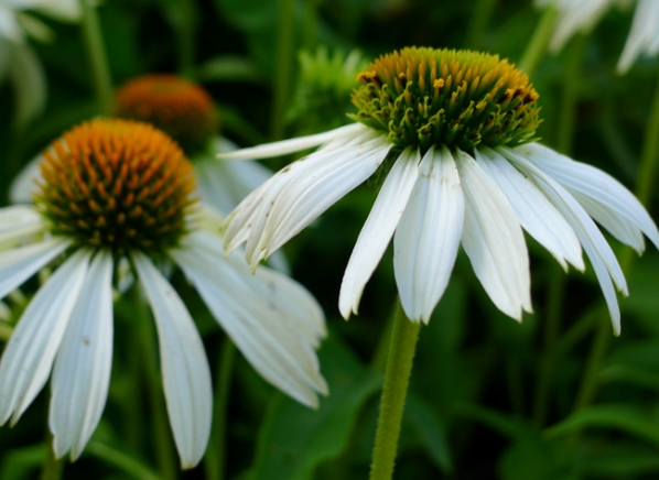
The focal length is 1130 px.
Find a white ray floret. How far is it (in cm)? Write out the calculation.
Pixel: (84, 363)
Endpoints: (71, 458), (101, 251)
Size in the image = sqrt((101 - 71)^2 + (458 - 251)^2) = 209 px
Actual size ≈ 3.7 cm
Depth = focal length * actual size / size in the image = 1130 * 3.7 / 209 = 20.0 cm
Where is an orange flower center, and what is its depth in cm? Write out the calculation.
Pixel: (117, 186)
Endpoints: (41, 171), (193, 202)
Size in the image = sqrt((193 - 41)^2 + (202 - 171)^2) = 155 px
Actual size ≈ 3.3 cm
Depth = focal length * actual size / size in the image = 1130 * 3.3 / 155 = 24.1 cm
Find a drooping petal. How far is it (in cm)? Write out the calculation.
Pixel: (181, 364)
Endpoints: (143, 254), (198, 461)
Size in the image = sqrt((198 - 143)^2 + (461 - 254)^2) = 214 px
Actual size ≈ 3.9 cm
Depth = focal length * actual size / size in the image = 1130 * 3.9 / 214 = 20.6 cm
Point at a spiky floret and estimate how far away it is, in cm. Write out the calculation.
Pixel: (446, 100)
Endpoints: (354, 91), (539, 107)
Size in the image = sqrt((539 - 354)^2 + (107 - 91)^2) = 186 px
Actual size ≈ 3.4 cm
Depth = focal length * actual size / size in the image = 1130 * 3.4 / 186 = 20.7 cm
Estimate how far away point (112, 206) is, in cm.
23.6
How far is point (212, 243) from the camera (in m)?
0.247
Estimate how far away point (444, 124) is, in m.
0.201
